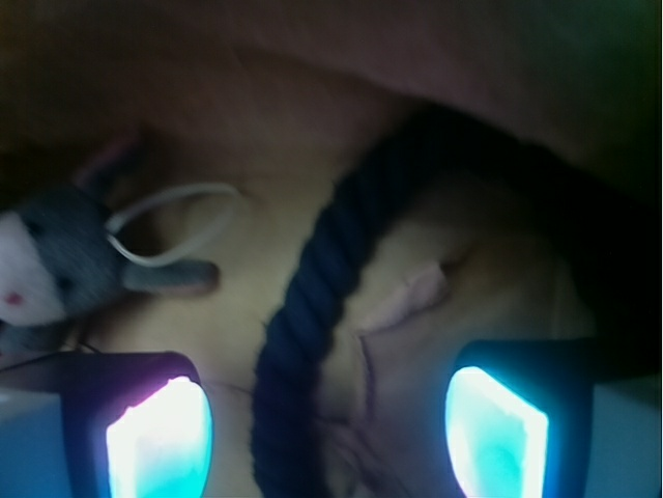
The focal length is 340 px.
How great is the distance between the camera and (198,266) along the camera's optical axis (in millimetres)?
113

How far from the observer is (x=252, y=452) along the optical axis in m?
0.107

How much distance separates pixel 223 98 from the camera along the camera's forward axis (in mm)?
100

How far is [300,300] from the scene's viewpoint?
0.348ft

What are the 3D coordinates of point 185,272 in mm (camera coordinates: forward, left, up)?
(111, 42, -6)

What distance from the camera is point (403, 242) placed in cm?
10.6

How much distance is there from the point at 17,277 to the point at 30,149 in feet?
0.226

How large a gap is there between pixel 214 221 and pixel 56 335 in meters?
0.070

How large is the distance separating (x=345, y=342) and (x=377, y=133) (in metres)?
0.064

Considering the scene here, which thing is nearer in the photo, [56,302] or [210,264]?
[56,302]

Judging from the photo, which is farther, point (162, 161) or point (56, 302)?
point (162, 161)

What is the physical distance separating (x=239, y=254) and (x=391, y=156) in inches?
2.27

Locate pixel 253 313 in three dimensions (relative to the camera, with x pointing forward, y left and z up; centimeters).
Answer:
(11.2, 2.0, -2.0)

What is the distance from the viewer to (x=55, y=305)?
0.298 feet

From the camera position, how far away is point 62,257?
0.091 meters

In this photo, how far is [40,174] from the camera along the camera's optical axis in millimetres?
128

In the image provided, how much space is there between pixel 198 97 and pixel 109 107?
31mm

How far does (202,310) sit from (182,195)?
4.1 cm

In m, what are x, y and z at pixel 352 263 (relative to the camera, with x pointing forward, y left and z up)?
(0.104, -0.011, -0.003)

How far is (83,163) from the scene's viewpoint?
0.125m
